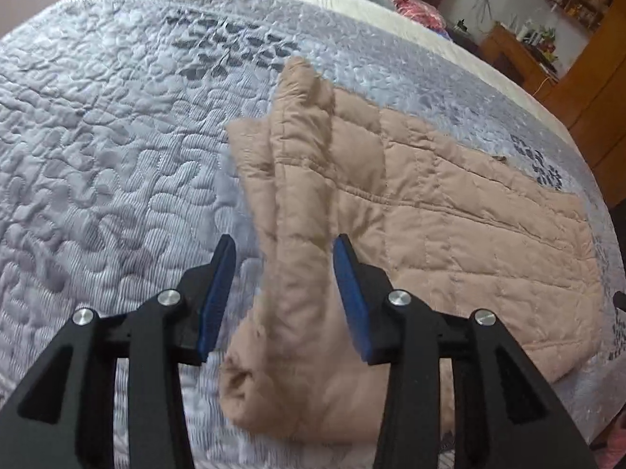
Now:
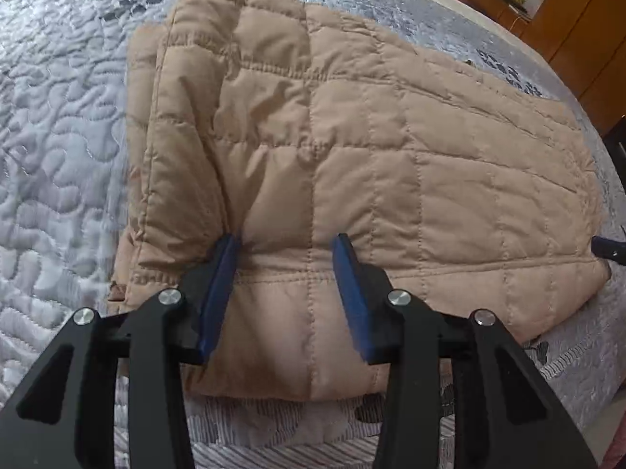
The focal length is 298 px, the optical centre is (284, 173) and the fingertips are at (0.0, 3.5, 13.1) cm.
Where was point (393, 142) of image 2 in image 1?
[440, 265]
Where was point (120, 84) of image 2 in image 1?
[215, 167]
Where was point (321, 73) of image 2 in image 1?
[394, 198]
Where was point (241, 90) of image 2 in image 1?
[346, 217]
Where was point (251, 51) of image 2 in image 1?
[346, 174]
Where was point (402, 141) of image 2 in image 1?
[446, 263]
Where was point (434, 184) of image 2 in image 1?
[464, 297]
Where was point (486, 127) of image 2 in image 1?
[506, 242]
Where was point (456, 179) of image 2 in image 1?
[478, 293]
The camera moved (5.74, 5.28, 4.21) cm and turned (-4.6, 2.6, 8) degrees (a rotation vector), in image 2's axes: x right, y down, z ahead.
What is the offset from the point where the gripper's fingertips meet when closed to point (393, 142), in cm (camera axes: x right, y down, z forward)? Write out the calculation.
In image 1: (440, 265)
Lens distortion: too large to triangulate
Depth by eye ≈ 14.3 cm
Right of the camera ≈ 5.5 cm
Down from the camera ≈ -1.6 cm
Offset = (right, down, depth) − fingertips = (5.5, -1.6, 14.3) − (0.0, 3.5, 13.1) = (5.5, -5.1, 1.2) cm
If I closed now, would that point be between the fingertips? no
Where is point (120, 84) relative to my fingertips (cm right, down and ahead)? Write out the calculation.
In image 1: (215, 167)
Lens distortion: too large to triangulate
Depth by eye ≈ 19.7 cm
Right of the camera ≈ -12.6 cm
Down from the camera ≈ -6.8 cm
Offset = (right, down, depth) − fingertips = (-12.6, -6.8, 19.7) − (0.0, 3.5, 13.1) = (-12.6, -10.3, 6.6) cm
If I closed now, would that point be between the fingertips? no
